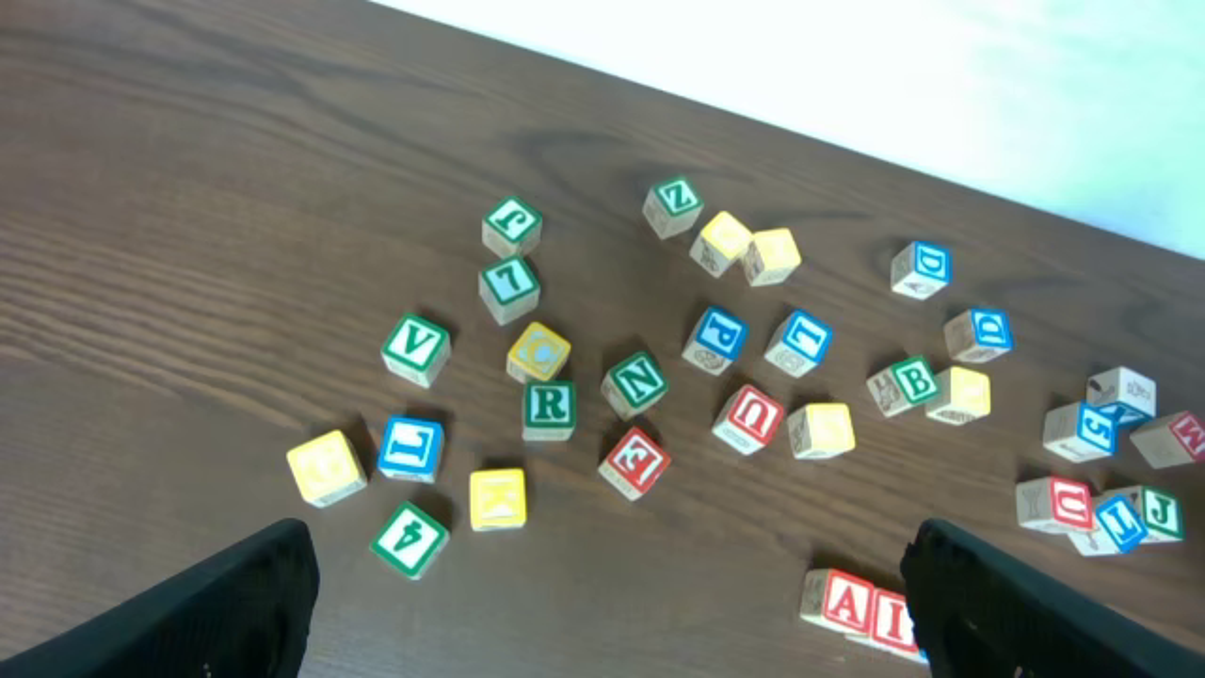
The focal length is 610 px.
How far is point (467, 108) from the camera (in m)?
0.48
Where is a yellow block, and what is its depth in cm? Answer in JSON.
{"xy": [496, 486], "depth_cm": 34.5}
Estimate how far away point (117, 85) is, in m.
0.43
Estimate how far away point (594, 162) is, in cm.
47.9
